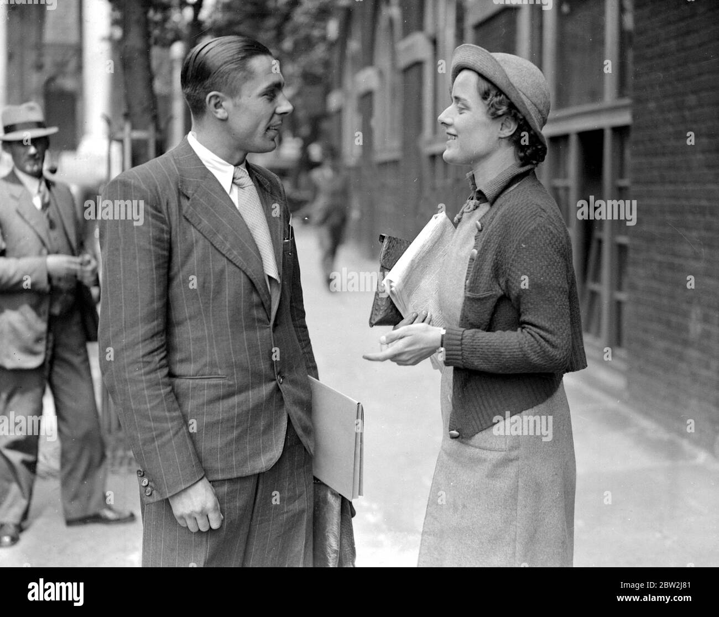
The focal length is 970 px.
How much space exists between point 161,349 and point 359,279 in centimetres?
915

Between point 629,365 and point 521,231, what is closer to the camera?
point 521,231

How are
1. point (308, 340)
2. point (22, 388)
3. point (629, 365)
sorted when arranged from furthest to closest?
point (629, 365) → point (22, 388) → point (308, 340)

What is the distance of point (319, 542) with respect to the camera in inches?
120

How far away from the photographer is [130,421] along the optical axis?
8.36 feet

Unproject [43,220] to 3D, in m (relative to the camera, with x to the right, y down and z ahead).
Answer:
(-1.58, -0.44, 4.87)

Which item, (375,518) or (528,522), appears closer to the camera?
(528,522)

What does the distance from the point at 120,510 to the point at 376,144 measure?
34.7ft

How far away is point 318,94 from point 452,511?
23086 mm

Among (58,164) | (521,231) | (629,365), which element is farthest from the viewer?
(629,365)

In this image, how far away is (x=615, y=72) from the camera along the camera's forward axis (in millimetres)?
7285

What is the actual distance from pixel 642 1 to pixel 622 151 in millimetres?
1154

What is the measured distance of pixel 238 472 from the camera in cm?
268

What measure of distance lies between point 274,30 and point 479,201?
4.68 m

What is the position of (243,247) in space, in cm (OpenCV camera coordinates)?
(-32, -17, 265)

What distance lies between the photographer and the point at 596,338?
8109 mm

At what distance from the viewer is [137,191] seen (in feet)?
8.32

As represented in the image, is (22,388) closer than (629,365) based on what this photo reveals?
Yes

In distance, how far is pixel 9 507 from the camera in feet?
16.2

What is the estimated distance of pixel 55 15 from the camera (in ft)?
23.3

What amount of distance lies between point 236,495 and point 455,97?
1256mm

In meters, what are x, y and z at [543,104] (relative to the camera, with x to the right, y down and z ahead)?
(0.49, -0.55, 2.61)

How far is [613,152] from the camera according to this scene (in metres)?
7.56
